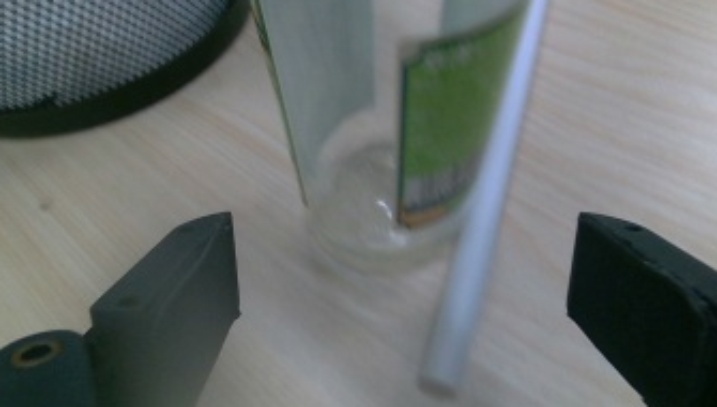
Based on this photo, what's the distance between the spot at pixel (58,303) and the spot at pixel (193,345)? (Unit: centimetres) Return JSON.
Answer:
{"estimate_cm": 12.0}
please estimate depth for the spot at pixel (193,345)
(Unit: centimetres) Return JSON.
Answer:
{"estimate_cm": 7.8}
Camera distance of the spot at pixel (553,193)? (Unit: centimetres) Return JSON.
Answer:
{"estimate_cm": 18.3}
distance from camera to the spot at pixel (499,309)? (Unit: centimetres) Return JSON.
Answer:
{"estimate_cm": 15.9}
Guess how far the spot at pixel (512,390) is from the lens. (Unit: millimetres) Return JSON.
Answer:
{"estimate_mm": 145}
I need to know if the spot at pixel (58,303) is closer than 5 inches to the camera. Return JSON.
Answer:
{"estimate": false}
